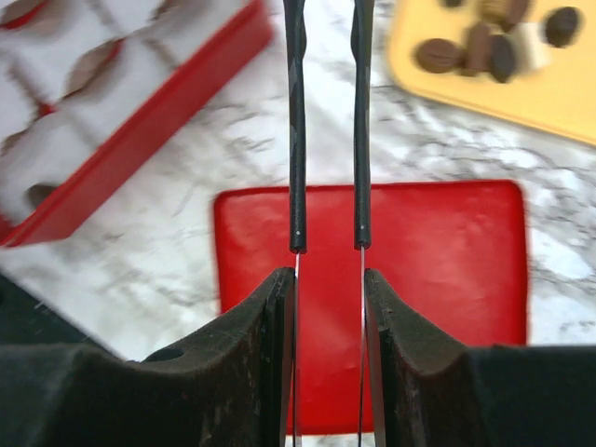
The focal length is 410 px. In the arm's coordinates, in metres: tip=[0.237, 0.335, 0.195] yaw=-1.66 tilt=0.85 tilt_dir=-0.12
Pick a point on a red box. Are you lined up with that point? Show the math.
Red box: at (200, 76)
Going straight down, the gripper lands at: (331, 243)
Error right in the picture ≈ -0.088 m
Error up in the picture ≈ 0.117 m
Picture right, in the arm's axes = (cos(yaw), sin(yaw)) = (cos(-1.66), sin(-1.66)) = (-0.089, -0.996)
Picture up, in the arm's axes = (-sin(yaw), cos(yaw)) = (0.996, -0.089)
Move = error right × picture right + error up × picture up = -0.088 × (-0.089, -0.996) + 0.117 × (0.996, -0.089) = (0.124, 0.077) m
New position = tip + move = (0.237, 0.335) + (0.124, 0.077) = (0.361, 0.412) m
Distance to move = √(0.124² + 0.077²) = 0.146 m
Lined up (within 0.02 m)? 0.146 ≥ 0.02, so no
